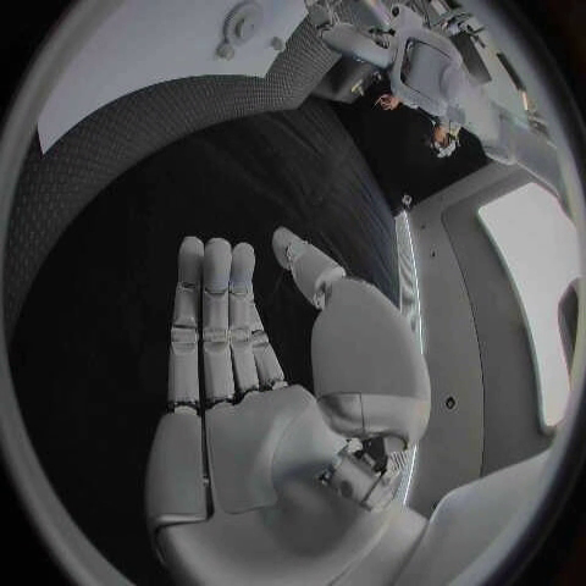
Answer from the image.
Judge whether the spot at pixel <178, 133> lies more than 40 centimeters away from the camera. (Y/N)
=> N
